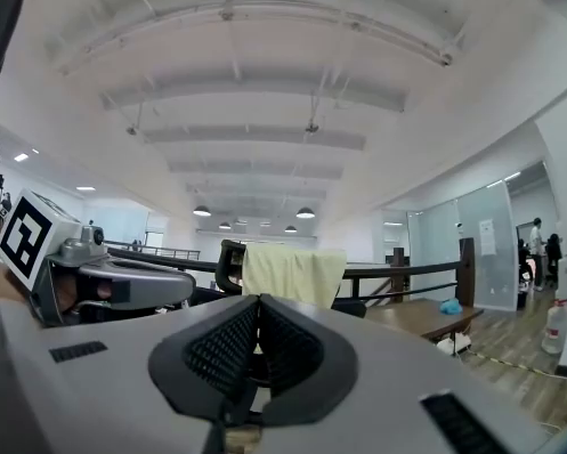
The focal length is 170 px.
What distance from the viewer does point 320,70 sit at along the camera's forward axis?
6.269 feet

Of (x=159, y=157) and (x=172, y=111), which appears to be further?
(x=159, y=157)

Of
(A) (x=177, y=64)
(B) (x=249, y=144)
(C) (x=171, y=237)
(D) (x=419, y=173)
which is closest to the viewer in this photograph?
(A) (x=177, y=64)

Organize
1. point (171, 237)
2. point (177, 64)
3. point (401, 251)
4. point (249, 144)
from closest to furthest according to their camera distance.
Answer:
1. point (177, 64)
2. point (401, 251)
3. point (249, 144)
4. point (171, 237)

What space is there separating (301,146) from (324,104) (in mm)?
1230

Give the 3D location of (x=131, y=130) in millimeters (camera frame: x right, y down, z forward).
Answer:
(-2575, -1625, 2010)

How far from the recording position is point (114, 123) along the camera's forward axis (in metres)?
2.253

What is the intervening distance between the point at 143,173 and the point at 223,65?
380.6 cm

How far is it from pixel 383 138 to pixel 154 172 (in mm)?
5977

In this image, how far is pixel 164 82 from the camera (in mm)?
1860

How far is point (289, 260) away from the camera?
321 millimetres

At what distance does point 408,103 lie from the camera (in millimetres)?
2137

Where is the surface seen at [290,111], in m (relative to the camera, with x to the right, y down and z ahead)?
(0.167, -2.096, 2.745)

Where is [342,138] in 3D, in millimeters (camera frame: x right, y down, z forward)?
(1342, -1909, 3444)

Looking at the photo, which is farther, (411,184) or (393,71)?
(411,184)

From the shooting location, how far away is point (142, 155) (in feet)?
11.472

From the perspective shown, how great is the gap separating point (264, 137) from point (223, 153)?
3.989 ft

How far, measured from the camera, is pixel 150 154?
363.4 cm

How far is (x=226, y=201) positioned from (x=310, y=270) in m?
6.067

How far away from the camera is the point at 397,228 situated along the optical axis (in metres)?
4.336

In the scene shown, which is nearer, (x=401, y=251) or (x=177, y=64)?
(x=177, y=64)

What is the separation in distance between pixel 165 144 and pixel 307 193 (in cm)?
449.9

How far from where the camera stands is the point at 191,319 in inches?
2.66
